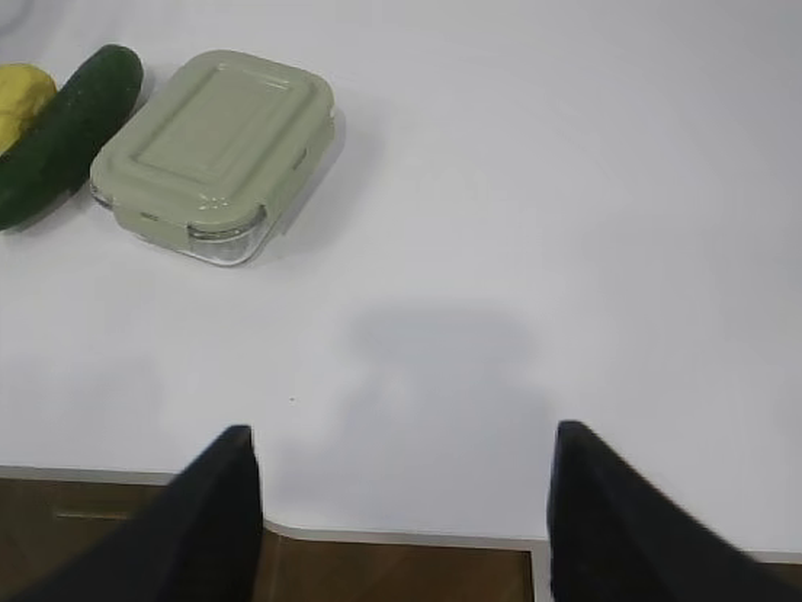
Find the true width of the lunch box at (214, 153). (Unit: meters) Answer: 0.139 m
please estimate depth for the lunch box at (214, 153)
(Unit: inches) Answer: 15.7 in
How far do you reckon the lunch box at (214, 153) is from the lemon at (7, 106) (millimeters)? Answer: 157 mm
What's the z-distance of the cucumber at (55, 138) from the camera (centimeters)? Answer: 43.6 cm
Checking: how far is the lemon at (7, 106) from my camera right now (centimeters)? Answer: 45.1 cm
